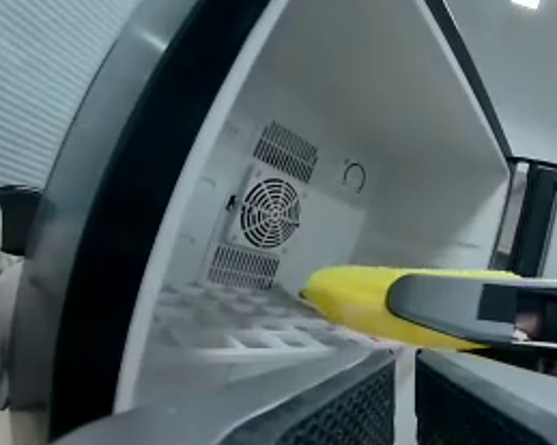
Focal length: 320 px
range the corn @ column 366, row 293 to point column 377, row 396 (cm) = 10
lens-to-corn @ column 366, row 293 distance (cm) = 20
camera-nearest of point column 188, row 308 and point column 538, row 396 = point column 538, row 396
